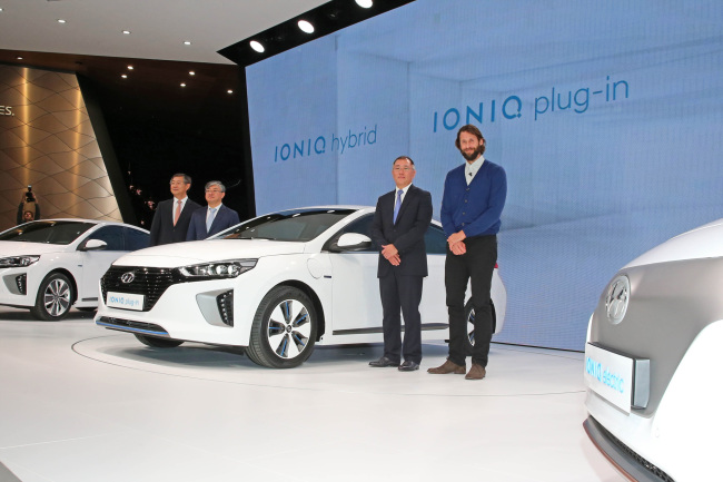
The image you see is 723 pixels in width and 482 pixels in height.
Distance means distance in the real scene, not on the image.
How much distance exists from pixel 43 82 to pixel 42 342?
14065 millimetres

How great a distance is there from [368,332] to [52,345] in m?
2.66

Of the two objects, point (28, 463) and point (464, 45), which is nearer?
point (28, 463)

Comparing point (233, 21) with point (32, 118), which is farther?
point (32, 118)

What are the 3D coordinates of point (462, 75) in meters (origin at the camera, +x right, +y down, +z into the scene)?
(1.08, -1.78, 8.29)

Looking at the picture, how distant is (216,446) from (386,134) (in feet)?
21.3

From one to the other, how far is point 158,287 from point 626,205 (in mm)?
4006

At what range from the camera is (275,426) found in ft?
11.7

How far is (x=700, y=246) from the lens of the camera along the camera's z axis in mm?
1807

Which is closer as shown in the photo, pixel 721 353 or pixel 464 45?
pixel 721 353

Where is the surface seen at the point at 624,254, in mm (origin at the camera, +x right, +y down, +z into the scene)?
(2270, 115, 6664)

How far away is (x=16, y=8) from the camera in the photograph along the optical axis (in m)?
10.6

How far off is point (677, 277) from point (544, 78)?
604 centimetres

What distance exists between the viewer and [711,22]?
6168 mm

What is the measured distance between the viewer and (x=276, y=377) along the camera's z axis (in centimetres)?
502

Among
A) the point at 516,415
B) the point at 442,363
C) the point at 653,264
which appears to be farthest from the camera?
the point at 442,363

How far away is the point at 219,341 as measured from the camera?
16.6ft

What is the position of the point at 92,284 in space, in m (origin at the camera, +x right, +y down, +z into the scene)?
(-3.12, 0.50, 8.97)

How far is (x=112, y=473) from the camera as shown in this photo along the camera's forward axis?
2.72 m

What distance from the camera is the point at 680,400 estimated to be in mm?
1612

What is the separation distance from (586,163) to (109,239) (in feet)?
18.7

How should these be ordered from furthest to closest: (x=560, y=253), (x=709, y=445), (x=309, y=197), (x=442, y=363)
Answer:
(x=309, y=197)
(x=560, y=253)
(x=442, y=363)
(x=709, y=445)

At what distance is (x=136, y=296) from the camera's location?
537 cm
